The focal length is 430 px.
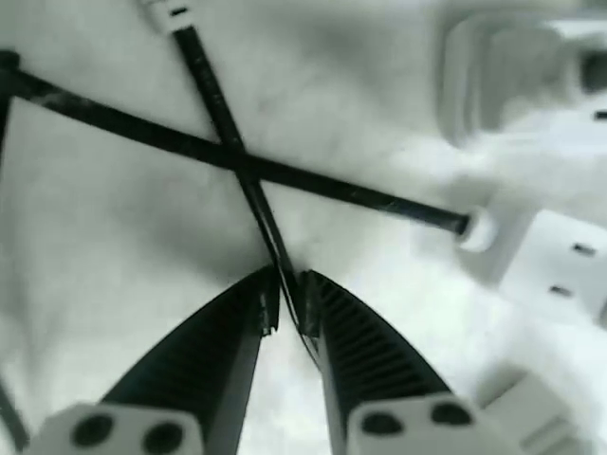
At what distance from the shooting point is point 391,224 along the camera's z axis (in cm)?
12.4

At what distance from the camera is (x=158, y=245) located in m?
0.119

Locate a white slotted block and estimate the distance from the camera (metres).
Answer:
(569, 264), 0.127 metres

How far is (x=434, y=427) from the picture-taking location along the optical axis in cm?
7.5

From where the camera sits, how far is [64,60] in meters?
0.101

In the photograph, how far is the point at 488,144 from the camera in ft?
0.385

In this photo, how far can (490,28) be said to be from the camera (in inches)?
4.24

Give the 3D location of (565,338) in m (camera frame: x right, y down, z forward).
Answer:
(0.085, 0.037, 0.144)

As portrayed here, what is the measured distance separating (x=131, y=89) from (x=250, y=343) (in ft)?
0.227

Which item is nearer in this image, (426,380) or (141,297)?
(426,380)

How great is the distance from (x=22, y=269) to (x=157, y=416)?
0.229 ft

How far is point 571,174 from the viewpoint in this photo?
0.125m

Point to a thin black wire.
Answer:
(211, 95)

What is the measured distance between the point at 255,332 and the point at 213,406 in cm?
2.9

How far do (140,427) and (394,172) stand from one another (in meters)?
0.085

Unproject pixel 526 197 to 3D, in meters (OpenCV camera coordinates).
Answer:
(0.062, -0.009, 0.125)

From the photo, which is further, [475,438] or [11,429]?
[11,429]

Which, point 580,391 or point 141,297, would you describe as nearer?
point 141,297

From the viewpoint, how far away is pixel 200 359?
0.094 metres
